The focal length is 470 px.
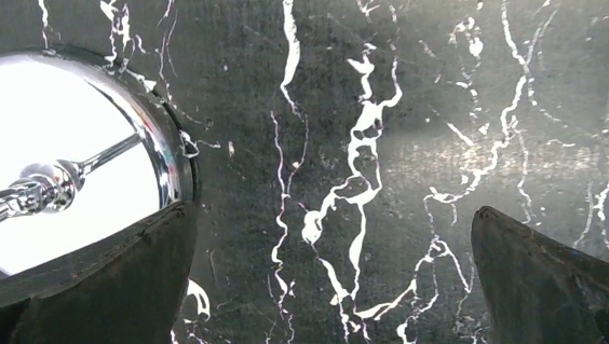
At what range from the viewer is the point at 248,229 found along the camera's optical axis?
278mm

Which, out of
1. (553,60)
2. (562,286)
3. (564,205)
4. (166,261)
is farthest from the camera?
(564,205)

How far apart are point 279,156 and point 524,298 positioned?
172 millimetres

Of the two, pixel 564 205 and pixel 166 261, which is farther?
pixel 564 205

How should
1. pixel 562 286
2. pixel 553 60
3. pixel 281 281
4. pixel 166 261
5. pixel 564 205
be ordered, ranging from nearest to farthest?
pixel 562 286
pixel 166 261
pixel 553 60
pixel 564 205
pixel 281 281

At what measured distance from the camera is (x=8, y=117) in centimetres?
25.1

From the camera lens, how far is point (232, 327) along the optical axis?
30.2cm

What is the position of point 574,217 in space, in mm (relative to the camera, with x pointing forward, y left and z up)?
(244, -148, -25)

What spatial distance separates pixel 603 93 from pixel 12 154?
1.008ft

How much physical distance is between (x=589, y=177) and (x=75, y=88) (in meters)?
0.269

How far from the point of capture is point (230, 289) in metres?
0.293

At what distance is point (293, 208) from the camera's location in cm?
26.9

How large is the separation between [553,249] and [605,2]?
17.1 centimetres

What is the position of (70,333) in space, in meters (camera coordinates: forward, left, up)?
(0.086, 0.041, -0.028)

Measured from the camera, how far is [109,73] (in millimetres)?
254

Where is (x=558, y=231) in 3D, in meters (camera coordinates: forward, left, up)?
(0.248, -0.140, -0.033)

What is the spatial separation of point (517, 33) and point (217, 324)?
24.3 centimetres

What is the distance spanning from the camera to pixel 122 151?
248 millimetres

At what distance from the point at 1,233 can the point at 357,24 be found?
22.9cm

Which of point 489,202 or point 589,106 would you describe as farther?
point 489,202

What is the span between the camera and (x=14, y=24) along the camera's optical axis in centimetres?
26.1

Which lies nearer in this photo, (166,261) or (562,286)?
(562,286)

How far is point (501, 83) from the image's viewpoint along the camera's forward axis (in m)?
0.228
